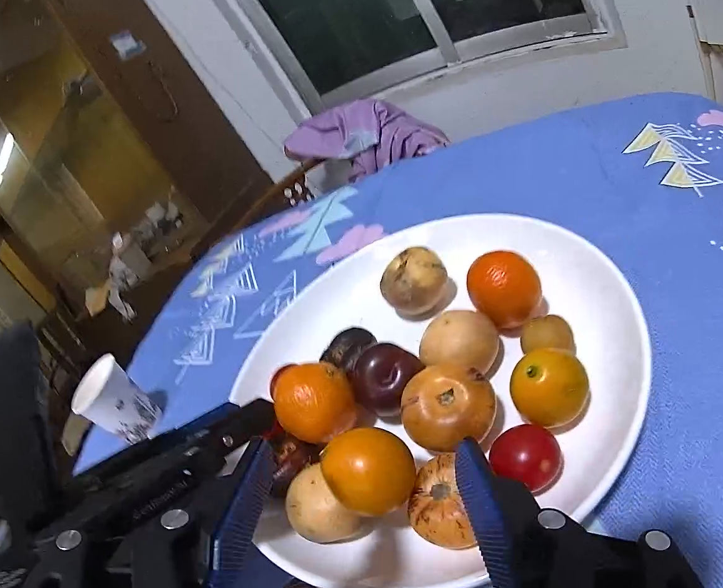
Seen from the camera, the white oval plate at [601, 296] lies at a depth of 17.9 centimetres.
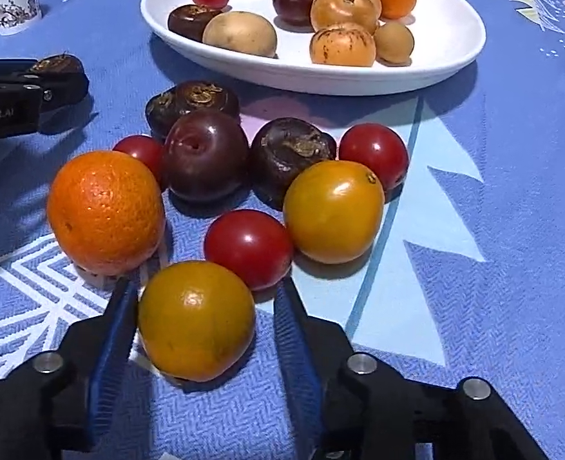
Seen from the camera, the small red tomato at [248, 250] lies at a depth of 13.1 centimetres.
